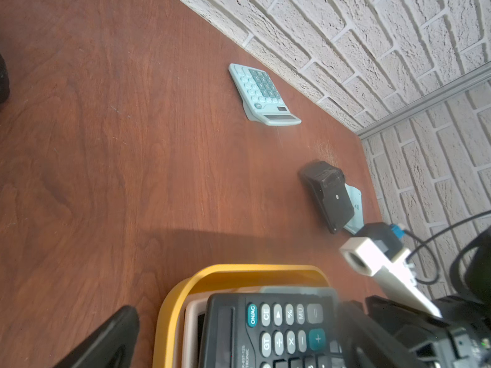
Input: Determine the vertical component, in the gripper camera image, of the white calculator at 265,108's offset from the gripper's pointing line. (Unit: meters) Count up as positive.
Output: 0.039
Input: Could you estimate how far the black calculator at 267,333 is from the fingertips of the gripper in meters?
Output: 0.105
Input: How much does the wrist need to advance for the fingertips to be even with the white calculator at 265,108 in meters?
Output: 0.366
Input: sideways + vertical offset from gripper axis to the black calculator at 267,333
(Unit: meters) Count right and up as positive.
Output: [0.024, -0.092]
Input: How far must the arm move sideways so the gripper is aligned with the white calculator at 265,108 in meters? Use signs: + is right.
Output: 0.051
